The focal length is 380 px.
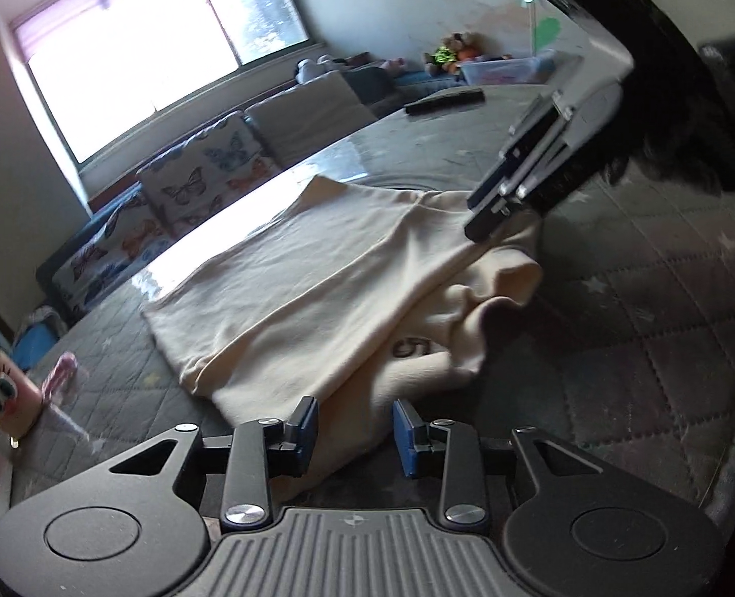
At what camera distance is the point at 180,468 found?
70 mm

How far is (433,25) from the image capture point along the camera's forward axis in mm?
1778

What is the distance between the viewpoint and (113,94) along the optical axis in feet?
6.316

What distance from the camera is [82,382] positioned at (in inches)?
13.30

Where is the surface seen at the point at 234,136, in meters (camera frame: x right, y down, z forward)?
(-0.654, -0.815, 1.679)

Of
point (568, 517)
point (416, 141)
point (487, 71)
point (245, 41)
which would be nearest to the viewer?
point (568, 517)

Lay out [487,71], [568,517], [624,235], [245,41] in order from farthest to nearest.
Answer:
1. [245,41]
2. [487,71]
3. [624,235]
4. [568,517]

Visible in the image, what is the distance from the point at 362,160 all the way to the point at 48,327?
5.097 feet

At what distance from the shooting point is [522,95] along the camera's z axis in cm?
58.8

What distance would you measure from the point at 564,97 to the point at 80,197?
213.3 cm

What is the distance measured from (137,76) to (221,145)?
50.95 inches

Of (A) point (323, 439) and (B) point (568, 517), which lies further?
(A) point (323, 439)

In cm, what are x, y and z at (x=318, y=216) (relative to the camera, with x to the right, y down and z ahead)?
(-5.6, -9.4, 42.5)

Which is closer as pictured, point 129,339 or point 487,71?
point 129,339

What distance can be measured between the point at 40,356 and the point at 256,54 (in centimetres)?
257.4

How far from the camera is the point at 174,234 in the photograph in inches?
63.69

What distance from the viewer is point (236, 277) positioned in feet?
1.243

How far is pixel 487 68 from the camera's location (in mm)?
1466

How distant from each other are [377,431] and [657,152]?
0.217 meters

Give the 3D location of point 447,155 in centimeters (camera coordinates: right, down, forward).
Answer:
(10.1, -18.0, 44.7)

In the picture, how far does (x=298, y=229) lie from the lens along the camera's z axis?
1.371 feet

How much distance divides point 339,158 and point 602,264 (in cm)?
47.8

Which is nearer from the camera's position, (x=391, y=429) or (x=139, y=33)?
(x=391, y=429)
